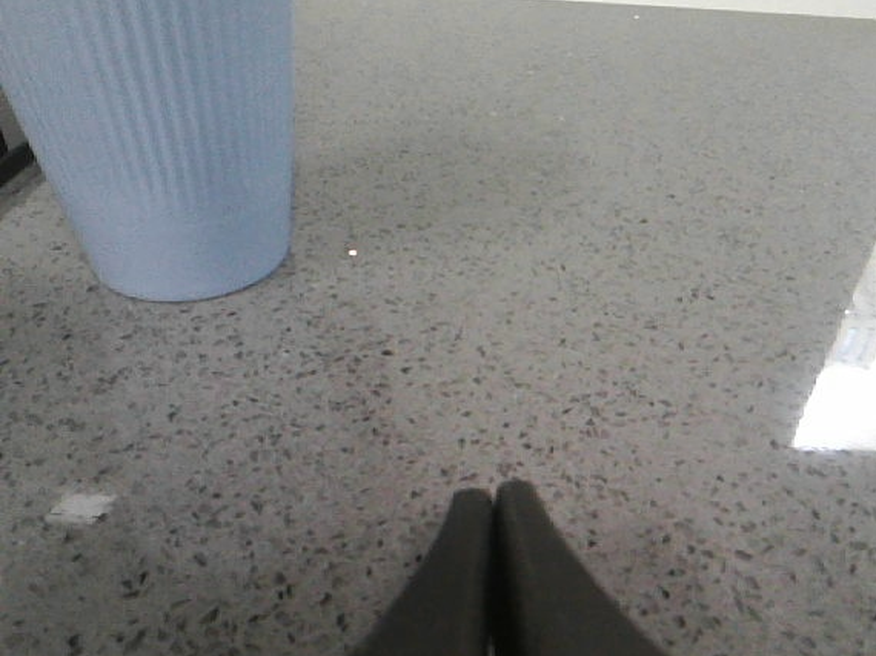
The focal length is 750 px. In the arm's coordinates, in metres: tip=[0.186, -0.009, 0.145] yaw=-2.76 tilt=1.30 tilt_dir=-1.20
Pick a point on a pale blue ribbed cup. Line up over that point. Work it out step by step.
Pale blue ribbed cup: pixel (162, 131)
Going straight down, the gripper lands at: (496, 651)
Gap right in the image ≈ -0.078 m
Gap up in the image ≈ 0.096 m
Image right, in the arm's axes = (cos(yaw), sin(yaw)) = (cos(-2.76), sin(-2.76)) = (-0.928, -0.372)
Image up, in the arm's axes = (-sin(yaw), cos(yaw)) = (0.372, -0.928)
Move = gap right · image right + gap up · image up = -0.078 · (-0.928, -0.372) + 0.096 · (0.372, -0.928) = (0.108, -0.060) m
New position = tip + move = (0.186, -0.009) + (0.108, -0.060) = (0.294, -0.069) m
Distance to move = √(0.108² + (-0.060)²) = 0.124 m
Lined up already (within 0.02 m)? 0.124 ≥ 0.02, so no
